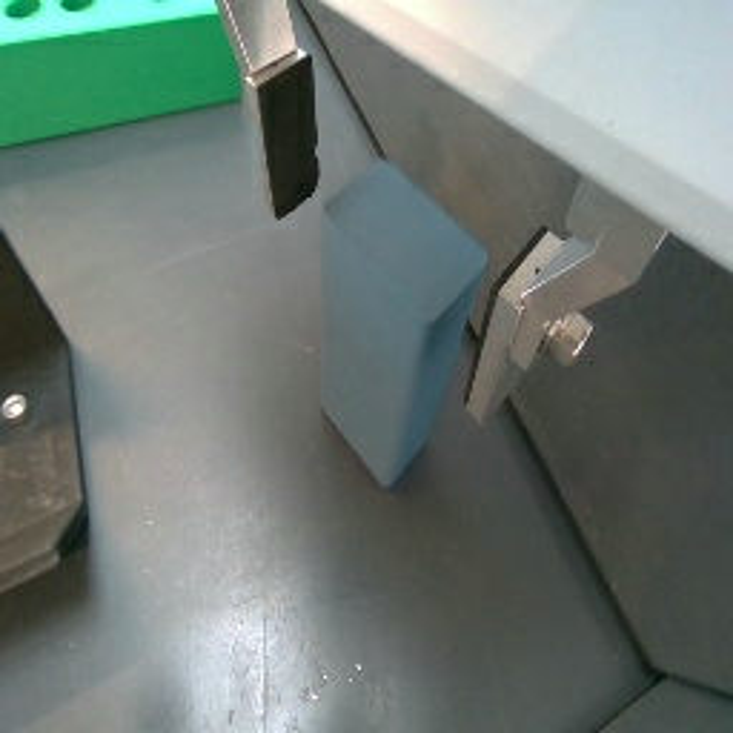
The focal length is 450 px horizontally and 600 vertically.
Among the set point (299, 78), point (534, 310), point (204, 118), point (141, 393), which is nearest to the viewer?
point (534, 310)

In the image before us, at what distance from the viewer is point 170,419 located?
22.4cm

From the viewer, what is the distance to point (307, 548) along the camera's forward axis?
0.203m

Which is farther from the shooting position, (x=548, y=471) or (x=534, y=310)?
(x=548, y=471)

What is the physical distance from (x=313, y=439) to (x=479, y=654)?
105 millimetres

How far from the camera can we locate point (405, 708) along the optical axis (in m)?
0.179

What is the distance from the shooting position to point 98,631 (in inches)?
7.18

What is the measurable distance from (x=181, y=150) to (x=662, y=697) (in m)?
0.348

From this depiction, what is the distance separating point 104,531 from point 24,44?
229mm

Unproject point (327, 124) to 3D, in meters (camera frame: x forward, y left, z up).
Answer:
(0.331, 0.022, 0.135)

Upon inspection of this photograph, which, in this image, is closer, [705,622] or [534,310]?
[534,310]

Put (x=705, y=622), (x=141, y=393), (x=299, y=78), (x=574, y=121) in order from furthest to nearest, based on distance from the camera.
(x=141, y=393) > (x=705, y=622) > (x=299, y=78) > (x=574, y=121)

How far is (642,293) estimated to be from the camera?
198 mm

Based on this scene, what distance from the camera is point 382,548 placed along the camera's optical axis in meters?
0.205

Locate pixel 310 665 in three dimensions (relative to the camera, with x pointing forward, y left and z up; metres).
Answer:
(0.183, 0.020, -0.093)

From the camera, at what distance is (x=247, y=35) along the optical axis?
4.85 inches

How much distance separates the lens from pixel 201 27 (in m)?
0.295

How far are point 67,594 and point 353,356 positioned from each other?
14.3 centimetres

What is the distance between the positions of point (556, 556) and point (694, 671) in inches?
2.23

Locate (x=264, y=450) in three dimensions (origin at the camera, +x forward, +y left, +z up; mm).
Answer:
(221, 46, -31)

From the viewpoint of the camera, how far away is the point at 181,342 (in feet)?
0.798

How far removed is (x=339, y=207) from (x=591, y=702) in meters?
0.182

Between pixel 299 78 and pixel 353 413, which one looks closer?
pixel 299 78
